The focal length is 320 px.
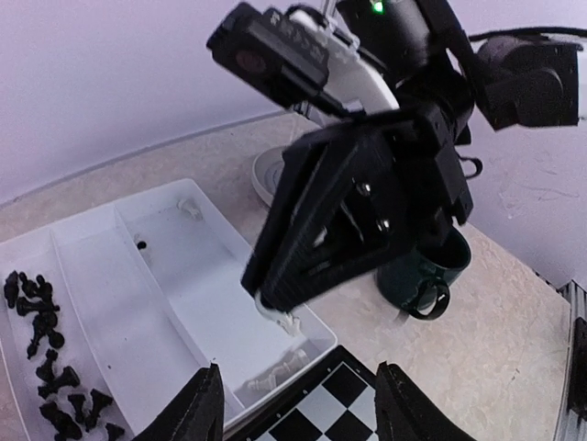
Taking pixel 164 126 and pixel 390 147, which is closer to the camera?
pixel 390 147

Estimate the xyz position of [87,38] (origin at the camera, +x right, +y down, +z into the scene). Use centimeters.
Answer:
(-27.6, -24.4, 32.2)

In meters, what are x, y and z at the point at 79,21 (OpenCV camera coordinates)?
(-0.277, -0.257, 0.297)

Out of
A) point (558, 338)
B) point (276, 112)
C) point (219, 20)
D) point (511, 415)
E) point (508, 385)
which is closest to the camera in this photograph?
point (511, 415)

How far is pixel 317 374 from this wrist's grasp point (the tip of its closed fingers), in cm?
18.8

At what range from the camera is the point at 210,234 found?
0.37 metres

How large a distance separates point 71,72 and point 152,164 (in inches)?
7.40

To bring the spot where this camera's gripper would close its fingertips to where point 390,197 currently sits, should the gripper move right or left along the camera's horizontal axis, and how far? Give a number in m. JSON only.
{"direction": "right", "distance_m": 0.044}

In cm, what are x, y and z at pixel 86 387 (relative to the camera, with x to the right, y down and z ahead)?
(-17.5, 13.9, 20.8)

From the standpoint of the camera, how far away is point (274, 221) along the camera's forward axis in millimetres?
151

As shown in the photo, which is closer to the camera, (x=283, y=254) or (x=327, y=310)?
(x=283, y=254)

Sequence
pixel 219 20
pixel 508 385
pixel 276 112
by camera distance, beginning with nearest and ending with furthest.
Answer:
pixel 508 385 < pixel 219 20 < pixel 276 112

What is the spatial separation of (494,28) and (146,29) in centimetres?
57.7

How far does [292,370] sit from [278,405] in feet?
0.12

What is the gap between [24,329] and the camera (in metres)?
0.22

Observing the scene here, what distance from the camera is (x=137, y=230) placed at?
13.81 inches

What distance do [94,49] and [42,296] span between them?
12.72 inches

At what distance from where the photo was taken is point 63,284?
0.27 metres

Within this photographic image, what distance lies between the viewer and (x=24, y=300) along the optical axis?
0.23 m

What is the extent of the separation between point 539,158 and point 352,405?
53.3 cm

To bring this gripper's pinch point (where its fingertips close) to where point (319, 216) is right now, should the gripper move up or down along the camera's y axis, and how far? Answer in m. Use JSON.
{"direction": "up", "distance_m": 0.053}

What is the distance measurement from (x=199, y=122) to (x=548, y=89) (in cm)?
56.1

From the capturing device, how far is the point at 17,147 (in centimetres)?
32.6

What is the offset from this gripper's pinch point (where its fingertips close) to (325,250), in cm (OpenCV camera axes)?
(1.3, -3.7, 5.5)

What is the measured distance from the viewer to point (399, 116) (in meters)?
0.14

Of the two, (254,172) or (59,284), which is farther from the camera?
(254,172)

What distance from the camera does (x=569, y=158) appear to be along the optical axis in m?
0.42
